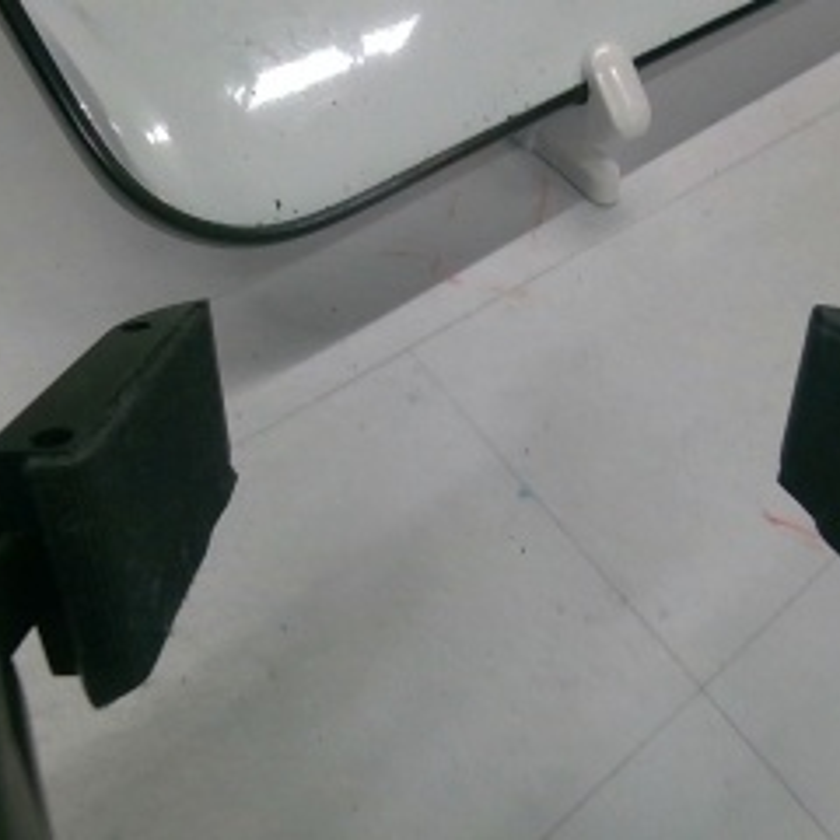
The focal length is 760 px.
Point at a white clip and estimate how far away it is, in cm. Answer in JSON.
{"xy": [589, 131], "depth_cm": 18.8}
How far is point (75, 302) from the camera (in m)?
0.172
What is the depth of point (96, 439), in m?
0.073
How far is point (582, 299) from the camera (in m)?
0.188
